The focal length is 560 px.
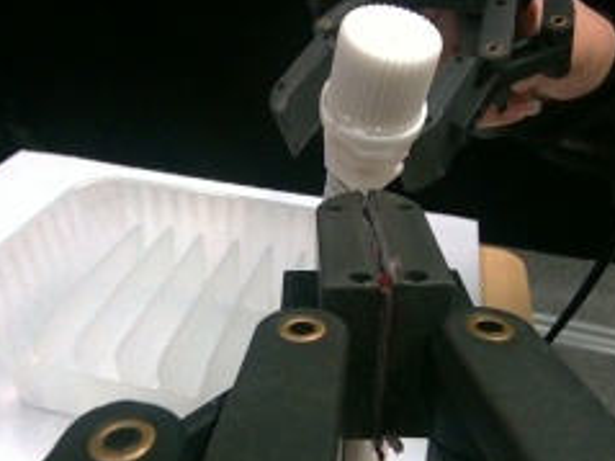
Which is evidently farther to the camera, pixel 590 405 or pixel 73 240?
pixel 73 240

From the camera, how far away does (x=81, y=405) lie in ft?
1.061

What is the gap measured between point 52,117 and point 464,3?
1357mm

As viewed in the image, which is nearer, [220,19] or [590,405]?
[590,405]

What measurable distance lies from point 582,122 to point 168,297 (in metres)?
0.265

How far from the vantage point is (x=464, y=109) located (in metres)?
0.179

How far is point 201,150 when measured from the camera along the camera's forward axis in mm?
1305

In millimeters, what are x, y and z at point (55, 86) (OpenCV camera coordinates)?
(-598, -342, 1319)

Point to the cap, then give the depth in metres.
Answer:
(384, 78), 0.081 metres

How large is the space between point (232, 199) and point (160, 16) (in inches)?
35.54

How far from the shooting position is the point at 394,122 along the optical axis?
0.287 ft

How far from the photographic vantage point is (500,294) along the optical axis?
1.593ft

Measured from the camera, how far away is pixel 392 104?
0.084 m

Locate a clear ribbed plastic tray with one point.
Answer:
(140, 287)

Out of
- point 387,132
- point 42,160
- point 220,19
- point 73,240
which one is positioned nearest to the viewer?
point 387,132

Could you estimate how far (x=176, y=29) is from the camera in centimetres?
115.6

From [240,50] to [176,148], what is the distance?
30.5 centimetres

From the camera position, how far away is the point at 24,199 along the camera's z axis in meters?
0.537

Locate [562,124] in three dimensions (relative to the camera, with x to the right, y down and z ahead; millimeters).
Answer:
(140, -58, 305)
